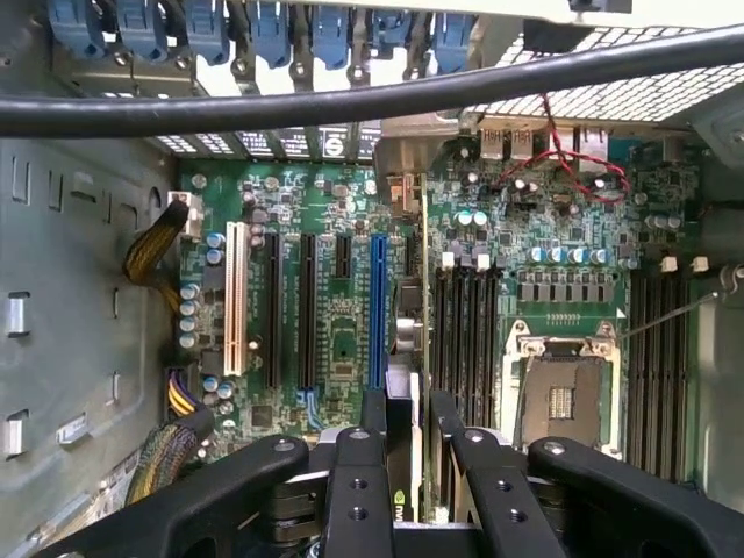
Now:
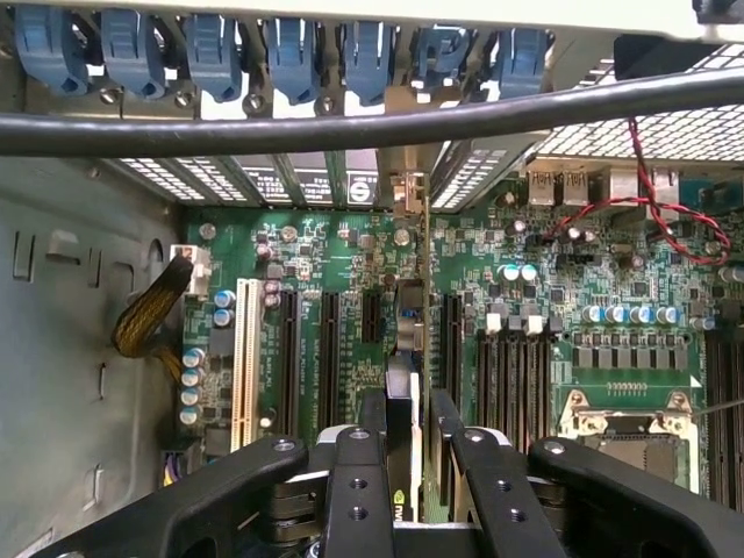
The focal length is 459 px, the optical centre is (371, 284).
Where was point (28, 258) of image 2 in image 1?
[58, 192]
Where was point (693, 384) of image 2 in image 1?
[619, 315]
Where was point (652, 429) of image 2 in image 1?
[583, 352]
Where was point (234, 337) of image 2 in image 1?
[225, 273]
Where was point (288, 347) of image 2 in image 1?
[272, 281]
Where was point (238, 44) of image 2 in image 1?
[226, 17]
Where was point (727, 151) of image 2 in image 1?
[644, 112]
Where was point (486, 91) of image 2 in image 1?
[428, 57]
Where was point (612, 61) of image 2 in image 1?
[523, 35]
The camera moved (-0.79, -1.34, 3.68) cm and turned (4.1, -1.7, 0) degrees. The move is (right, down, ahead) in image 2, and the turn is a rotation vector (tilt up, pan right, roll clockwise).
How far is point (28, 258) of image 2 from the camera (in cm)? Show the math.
Match in image 1: (58, 192)
Lens distortion: small
Without the rotation = (58, 192) rotated by (-4.1, 1.7, 0) degrees = (81, 227)
Disparity in x = 81 - 28 = 53 px
Pixels from centre = 81 - 371 = -290 px
Depth = (focal length * move right - pixels from centre * move ahead) / disparity = (459 * (-0.79) - (-290) * 3.68) / 53 = (-362.61 - (-1067.2)) / 53 = 704.59 / 53 = 13.3 cm
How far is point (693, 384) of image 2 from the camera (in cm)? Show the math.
Match in image 1: (619, 315)
Lens distortion: small
Without the rotation = (619, 315) rotated by (-4.1, 1.7, 0) degrees = (639, 349)
Disparity in x = 639 - 693 = -54 px
Pixels from centre = 639 - 371 = 268 px
Depth = (focal length * move right - pixels from centre * move ahead) / disparity = (459 * (-0.79) - 268 * 3.68) / (-54) = (-362.61 - 986.24) / (-54) = -1348.85 / (-54) = 25.0 cm
